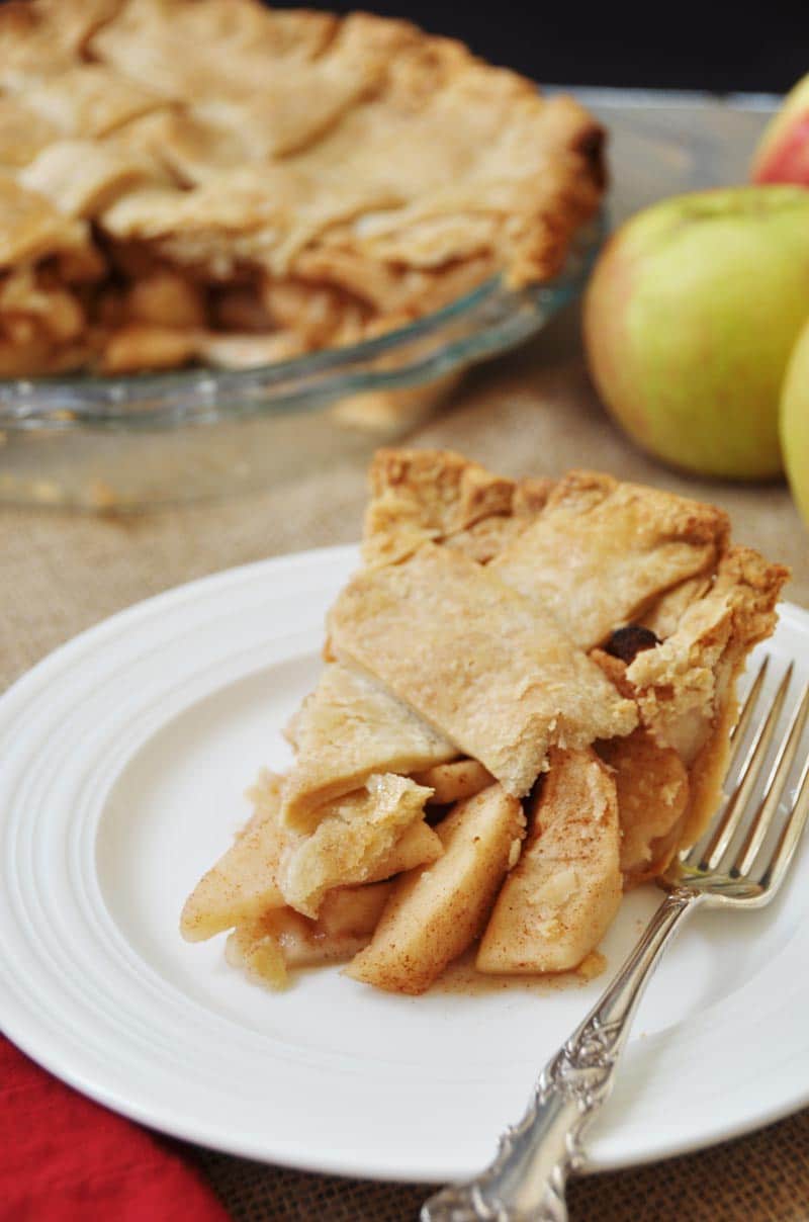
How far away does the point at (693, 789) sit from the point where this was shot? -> 410 millimeters
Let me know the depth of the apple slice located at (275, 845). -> 394 millimeters
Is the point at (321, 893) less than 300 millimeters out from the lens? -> No
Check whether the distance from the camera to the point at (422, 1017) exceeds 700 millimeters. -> No
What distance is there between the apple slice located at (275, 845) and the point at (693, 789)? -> 81 millimeters
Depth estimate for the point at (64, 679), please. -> 448 millimeters
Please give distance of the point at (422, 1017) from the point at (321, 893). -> 29 millimeters
